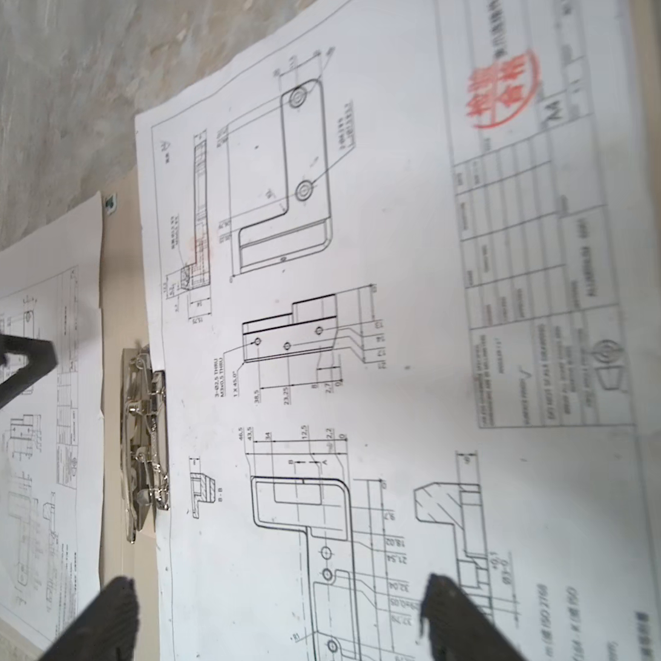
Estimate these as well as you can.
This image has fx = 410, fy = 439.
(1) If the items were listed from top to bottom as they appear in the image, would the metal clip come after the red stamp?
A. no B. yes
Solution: B
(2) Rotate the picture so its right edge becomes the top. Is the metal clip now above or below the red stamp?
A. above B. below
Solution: B
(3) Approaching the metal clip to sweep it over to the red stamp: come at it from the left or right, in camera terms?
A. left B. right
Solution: A
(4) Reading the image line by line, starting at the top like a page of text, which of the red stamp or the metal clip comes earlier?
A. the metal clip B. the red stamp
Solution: B
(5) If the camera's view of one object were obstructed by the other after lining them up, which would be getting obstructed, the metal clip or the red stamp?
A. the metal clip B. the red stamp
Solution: A
